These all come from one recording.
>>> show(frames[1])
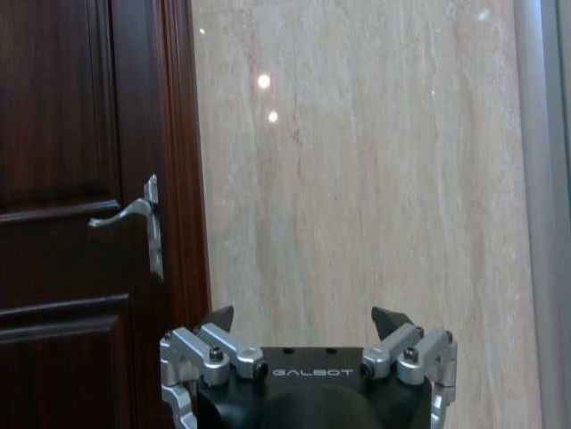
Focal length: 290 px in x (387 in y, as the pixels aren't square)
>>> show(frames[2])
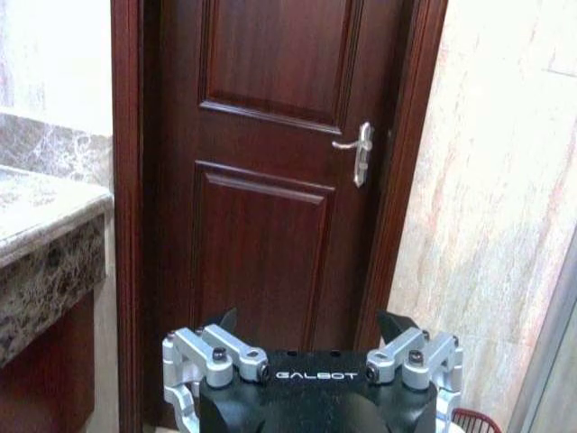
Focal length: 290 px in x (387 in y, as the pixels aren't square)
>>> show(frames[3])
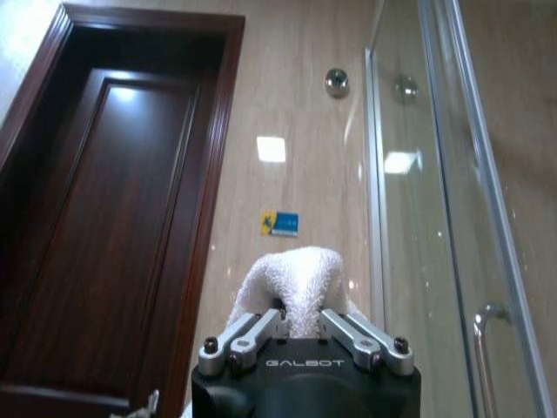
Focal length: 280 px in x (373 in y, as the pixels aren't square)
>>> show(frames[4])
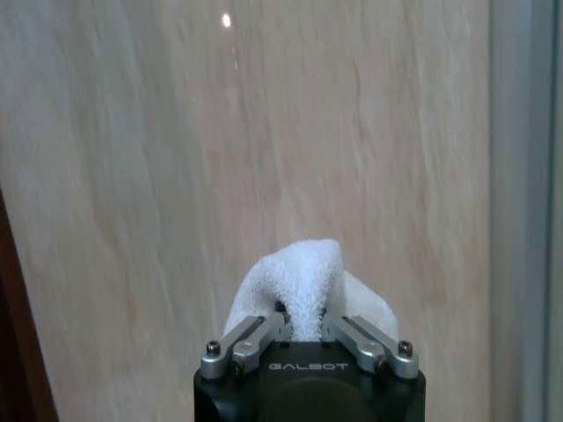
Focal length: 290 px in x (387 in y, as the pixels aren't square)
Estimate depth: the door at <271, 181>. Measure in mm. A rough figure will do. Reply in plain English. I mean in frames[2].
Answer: Around 939 mm.
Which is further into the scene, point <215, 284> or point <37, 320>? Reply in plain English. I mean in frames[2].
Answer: Point <215, 284>, by depth.
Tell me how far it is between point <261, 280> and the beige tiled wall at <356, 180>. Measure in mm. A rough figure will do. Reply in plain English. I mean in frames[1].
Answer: Estimated: 190 mm.
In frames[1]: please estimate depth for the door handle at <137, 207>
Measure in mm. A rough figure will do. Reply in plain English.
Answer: Estimated at 505 mm.
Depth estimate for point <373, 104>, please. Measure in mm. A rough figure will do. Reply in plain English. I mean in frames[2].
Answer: It's about 879 mm away.
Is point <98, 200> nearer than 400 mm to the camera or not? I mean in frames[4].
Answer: Yes
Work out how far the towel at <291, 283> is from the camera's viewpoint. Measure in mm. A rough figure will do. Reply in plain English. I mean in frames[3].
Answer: I'd say 196 mm.
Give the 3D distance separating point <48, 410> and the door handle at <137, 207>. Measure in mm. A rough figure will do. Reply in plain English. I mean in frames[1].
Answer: Roughly 362 mm.
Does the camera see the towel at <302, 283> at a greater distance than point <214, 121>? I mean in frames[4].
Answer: No
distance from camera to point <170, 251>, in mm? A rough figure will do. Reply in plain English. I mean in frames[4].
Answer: Maybe 293 mm.
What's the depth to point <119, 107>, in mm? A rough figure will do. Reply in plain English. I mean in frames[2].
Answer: It's roughly 771 mm from the lens.
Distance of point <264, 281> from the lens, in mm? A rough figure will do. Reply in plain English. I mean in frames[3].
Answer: Somewhere near 213 mm.
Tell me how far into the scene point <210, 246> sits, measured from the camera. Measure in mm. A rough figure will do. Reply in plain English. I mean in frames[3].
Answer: 880 mm.
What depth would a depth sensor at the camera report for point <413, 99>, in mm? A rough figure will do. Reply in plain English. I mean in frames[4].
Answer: Estimated at 291 mm.
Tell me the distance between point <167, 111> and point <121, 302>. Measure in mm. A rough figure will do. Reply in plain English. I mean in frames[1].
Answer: Straight line: 307 mm.
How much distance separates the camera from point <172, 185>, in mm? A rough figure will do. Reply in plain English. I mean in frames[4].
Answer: It's roughly 285 mm from the lens.
